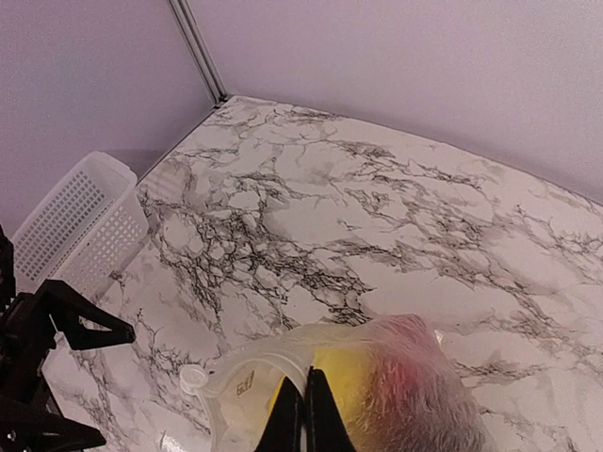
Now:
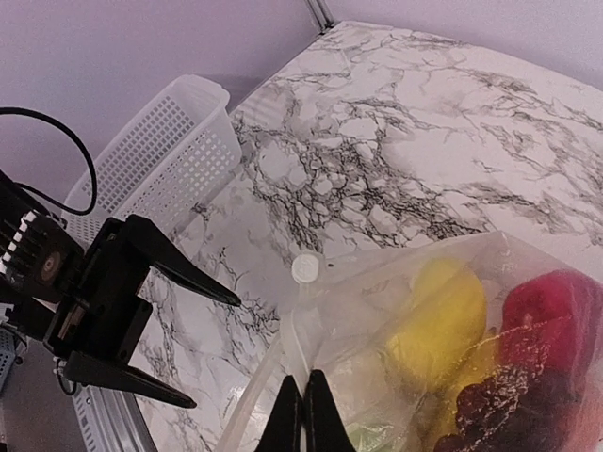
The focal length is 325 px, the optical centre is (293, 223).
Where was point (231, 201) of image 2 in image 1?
[142, 268]
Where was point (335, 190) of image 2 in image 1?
[227, 255]
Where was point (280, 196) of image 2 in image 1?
[183, 262]
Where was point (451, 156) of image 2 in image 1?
[319, 220]
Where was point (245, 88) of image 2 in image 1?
[148, 160]
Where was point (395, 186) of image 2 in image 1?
[274, 249]
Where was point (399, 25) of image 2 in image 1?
[282, 100]
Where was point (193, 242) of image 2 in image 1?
[113, 305]
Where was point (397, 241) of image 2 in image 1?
[278, 293]
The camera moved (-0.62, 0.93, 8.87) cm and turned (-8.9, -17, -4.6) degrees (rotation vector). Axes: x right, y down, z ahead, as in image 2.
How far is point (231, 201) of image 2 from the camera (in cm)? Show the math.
Match in image 1: (142, 268)
Lens distortion: too large to triangulate
Depth by eye ≈ 44.4 cm
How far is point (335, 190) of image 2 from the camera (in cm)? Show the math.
Match in image 1: (227, 255)
Lens distortion: small
Corrected for the turn = (227, 255) rotated by (8.9, 17, 4.6) degrees = (324, 203)
Disparity in y = 203 - 190 = 13 px
Pixels from centre = 203 - 223 = -20 px
Depth = (focal length × move down - pixels from centre × move ahead) / disparity = (325 × 0.93 - (-20) × 8.87) / 13 = (302.25 - (-177.4)) / 13 = 479.65 / 13 = 36.9 cm
